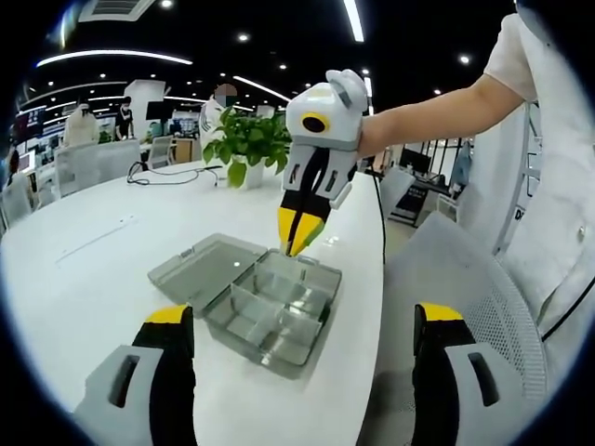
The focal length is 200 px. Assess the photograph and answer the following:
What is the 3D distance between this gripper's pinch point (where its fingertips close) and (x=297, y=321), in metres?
0.078

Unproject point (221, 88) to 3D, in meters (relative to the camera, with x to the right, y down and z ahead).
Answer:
(-0.644, -1.069, 1.210)

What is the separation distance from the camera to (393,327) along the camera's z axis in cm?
23.4

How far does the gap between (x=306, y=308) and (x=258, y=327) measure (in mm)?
77

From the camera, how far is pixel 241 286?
0.764ft

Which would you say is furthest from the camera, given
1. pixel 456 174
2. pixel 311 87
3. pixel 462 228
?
pixel 456 174

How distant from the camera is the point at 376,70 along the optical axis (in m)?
2.876

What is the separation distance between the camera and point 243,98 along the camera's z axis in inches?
188.26

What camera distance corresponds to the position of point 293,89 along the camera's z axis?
14.334 ft

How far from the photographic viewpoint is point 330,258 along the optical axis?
37.7cm

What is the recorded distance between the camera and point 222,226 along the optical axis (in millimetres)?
425

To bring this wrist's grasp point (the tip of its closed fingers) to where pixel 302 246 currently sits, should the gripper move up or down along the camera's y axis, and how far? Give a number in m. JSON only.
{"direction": "up", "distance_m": 0.034}

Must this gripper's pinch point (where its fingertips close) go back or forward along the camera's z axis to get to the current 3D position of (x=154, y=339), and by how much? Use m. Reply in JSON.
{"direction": "back", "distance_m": 0.063}

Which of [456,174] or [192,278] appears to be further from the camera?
[456,174]

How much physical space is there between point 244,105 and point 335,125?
6269 mm

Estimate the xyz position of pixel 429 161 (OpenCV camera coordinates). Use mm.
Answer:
(2263, -1073, 2810)

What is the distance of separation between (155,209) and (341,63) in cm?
427.1

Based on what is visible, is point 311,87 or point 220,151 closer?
point 311,87

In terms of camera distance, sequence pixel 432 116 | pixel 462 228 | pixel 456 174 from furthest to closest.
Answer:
pixel 456 174
pixel 462 228
pixel 432 116

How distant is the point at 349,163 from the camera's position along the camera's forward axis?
7.67 inches

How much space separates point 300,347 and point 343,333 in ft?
0.203

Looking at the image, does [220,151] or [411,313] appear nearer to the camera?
[411,313]

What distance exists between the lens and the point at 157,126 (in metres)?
2.482

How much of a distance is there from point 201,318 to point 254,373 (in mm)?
79

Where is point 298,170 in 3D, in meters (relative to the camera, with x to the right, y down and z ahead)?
(-0.003, -0.057, 0.212)

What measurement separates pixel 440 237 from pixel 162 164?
3.037 meters

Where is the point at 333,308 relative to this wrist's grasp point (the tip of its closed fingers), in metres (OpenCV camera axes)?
(0.042, 0.066, 0.145)
